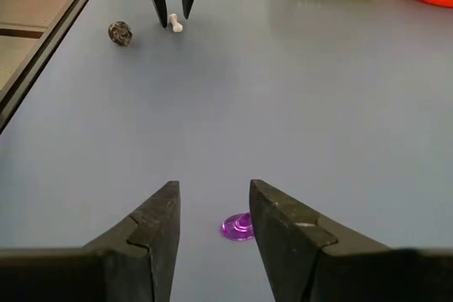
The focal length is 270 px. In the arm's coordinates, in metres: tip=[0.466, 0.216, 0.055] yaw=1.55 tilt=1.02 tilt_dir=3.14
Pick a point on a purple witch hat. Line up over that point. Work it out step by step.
Purple witch hat: pixel (238, 226)
Where the gripper would land: (210, 238)
Error right in the image ~ 0.016 m
Error up in the image ~ 0.005 m
Image right, in the arm's axes = (cos(yaw), sin(yaw)) = (cos(1.55), sin(1.55)) = (0.021, 1.000)
Image up, in the arm's axes = (-sin(yaw), cos(yaw)) = (-1.000, 0.021)
Move = error right * image right + error up * image up = 0.016 * (0.021, 1.000) + 0.005 * (-1.000, 0.021) = (-0.005, 0.016) m
New position = tip + move = (0.466, 0.216) + (-0.005, 0.016) = (0.461, 0.232) m
Distance to move = sqrt((-0.005)**2 + 0.016**2) = 0.017 m
Lined up already (within 0.02 m)? 0.017 < 0.02, so yes
